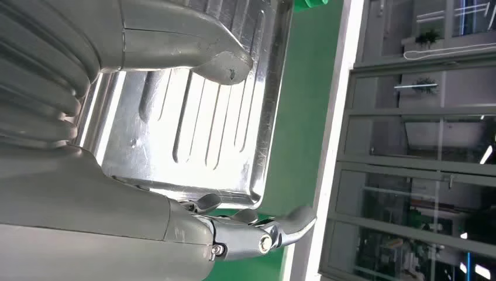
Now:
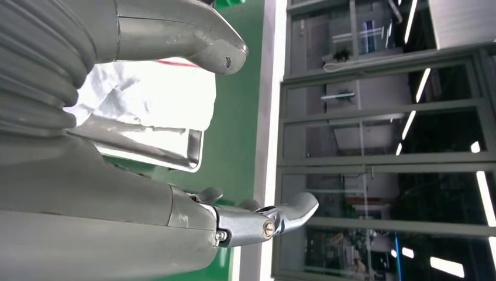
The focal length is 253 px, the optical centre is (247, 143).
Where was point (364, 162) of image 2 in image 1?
[440, 168]
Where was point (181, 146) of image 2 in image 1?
[244, 178]
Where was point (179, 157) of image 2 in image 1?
[241, 190]
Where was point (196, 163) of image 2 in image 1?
[258, 194]
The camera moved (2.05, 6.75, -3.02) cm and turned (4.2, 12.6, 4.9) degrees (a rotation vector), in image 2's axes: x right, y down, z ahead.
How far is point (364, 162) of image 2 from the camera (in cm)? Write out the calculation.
In image 1: (440, 168)
Lens distortion: small
Corrected for the turn = (440, 168) rotated by (-4.2, -12.6, -4.9) degrees = (366, 170)
Parallax in y = 170 - 162 = 8 px, too small to triangulate
Depth ≈ 280.3 cm
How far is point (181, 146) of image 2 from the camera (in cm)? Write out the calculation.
In image 1: (244, 178)
Lens distortion: small
Corrected for the turn = (244, 178) rotated by (-4.2, -12.6, -4.9) degrees = (191, 201)
Parallax in y = 201 - 146 = 55 px
Pixels from centre = 201 - 143 = 58 px
Depth = (focal length × move down - pixels from centre × move ahead) / parallax = (253 × 6.75 - 58 × (-3.02)) / 55 = (1707.75 - (-175.16)) / 55 = 1882.91 / 55 = 34.2 cm
